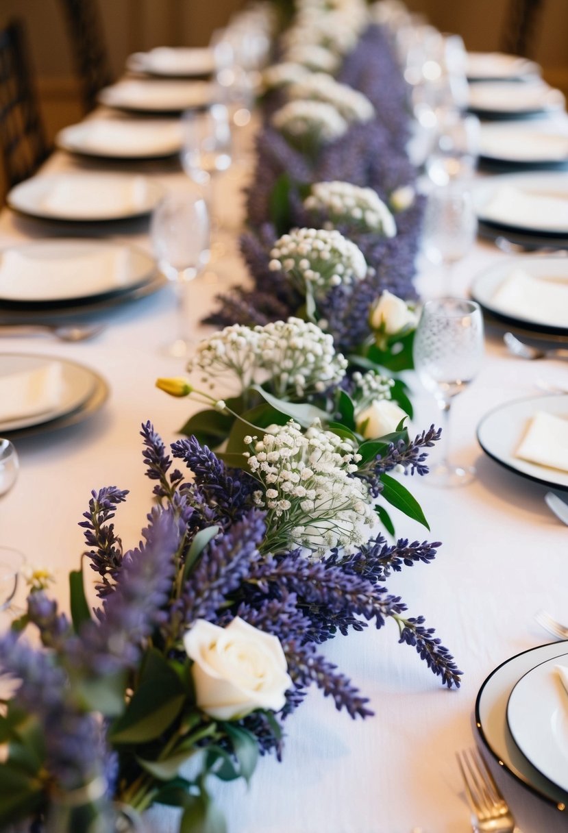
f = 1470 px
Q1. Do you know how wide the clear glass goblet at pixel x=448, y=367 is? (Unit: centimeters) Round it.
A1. I'd put it at 7 cm.

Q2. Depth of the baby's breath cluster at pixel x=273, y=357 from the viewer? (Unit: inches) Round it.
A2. About 60 in from the camera.

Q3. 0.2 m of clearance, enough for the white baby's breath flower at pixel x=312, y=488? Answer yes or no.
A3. Yes

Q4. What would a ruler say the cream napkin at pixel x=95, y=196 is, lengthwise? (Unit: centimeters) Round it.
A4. Best guess, 17 cm.

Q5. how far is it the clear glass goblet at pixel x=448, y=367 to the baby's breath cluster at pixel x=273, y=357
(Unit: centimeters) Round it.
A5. About 18 cm, straight-line.

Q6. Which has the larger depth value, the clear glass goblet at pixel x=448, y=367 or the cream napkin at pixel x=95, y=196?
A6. The cream napkin is deeper.

